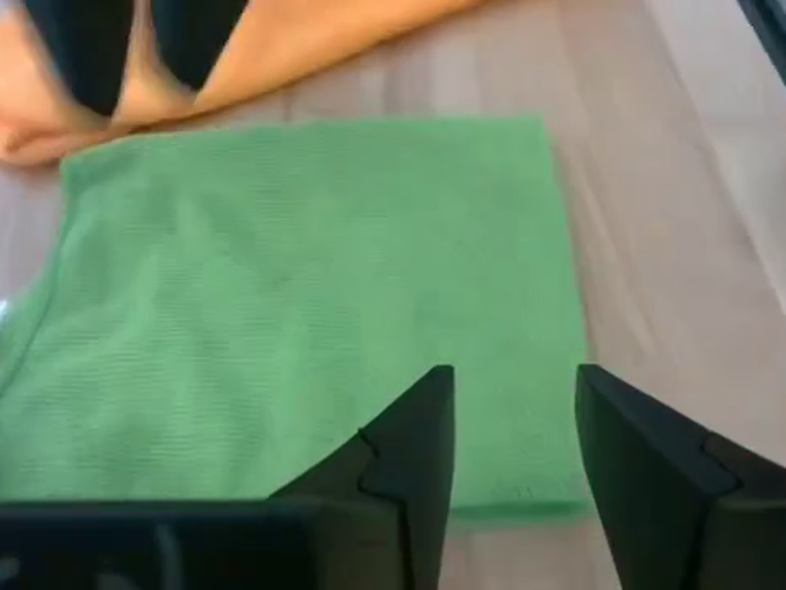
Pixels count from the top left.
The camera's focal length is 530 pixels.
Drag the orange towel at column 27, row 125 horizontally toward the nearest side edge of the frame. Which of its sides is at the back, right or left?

right

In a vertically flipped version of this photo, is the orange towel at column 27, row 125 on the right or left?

left

